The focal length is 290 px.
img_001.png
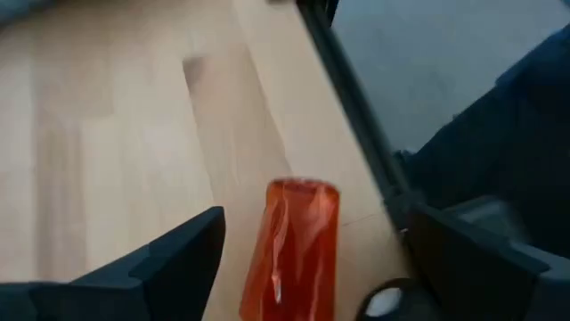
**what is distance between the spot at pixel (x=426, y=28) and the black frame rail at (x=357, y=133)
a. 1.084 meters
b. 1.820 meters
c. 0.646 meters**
a.

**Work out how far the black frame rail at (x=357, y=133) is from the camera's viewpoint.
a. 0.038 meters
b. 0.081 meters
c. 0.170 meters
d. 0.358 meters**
c.

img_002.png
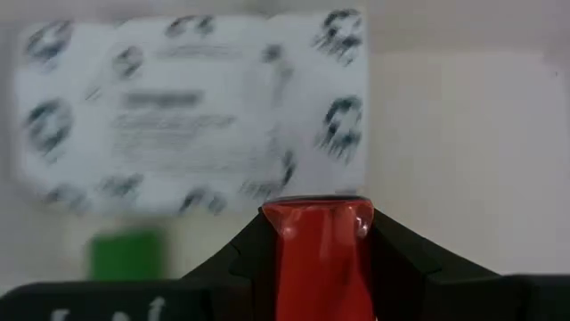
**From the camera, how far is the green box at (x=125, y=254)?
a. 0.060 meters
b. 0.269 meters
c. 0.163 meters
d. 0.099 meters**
c.

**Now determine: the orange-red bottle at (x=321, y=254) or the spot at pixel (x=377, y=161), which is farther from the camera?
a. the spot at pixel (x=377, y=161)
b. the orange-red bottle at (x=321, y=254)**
a.

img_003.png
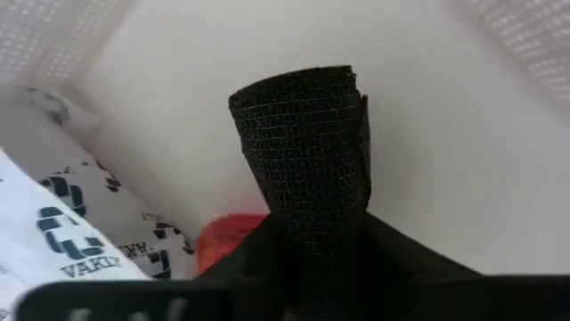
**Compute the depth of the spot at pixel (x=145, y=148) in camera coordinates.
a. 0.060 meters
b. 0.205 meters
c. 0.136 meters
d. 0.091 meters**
c.

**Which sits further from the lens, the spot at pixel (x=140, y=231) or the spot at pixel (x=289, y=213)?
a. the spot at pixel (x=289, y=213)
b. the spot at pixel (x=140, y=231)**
b.

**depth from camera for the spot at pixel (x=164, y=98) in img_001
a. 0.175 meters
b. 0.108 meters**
a.

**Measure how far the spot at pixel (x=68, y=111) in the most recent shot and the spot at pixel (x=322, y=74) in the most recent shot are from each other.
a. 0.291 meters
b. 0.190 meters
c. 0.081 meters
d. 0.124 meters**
d.

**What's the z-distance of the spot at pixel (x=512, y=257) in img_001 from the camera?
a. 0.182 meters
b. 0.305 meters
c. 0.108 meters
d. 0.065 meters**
d.

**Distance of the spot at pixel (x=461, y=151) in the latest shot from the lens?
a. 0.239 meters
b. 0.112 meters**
b.

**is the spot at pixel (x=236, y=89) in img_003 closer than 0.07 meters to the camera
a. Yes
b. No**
b.

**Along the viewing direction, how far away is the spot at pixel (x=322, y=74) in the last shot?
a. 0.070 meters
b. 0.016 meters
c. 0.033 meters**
a.

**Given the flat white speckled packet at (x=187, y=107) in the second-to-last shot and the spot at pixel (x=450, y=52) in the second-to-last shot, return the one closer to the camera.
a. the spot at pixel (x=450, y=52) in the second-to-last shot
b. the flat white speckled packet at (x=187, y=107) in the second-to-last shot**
b.

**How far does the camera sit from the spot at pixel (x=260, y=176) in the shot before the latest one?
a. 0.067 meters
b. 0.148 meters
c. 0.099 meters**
b.

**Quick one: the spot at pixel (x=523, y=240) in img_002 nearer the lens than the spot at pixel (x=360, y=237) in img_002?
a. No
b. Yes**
a.

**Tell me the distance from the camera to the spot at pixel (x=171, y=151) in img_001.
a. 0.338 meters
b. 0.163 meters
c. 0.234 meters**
b.

